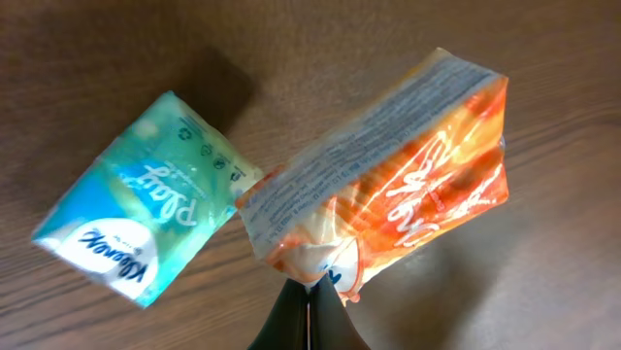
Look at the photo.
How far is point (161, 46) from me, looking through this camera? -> 141 millimeters
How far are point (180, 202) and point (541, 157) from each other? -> 258 millimeters
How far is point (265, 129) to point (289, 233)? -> 100 millimeters
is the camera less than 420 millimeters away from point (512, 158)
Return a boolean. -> true
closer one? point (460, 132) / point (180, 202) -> point (460, 132)
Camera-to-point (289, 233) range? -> 72 millimeters
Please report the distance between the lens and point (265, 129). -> 163 millimeters
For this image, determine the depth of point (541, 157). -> 240 millimeters
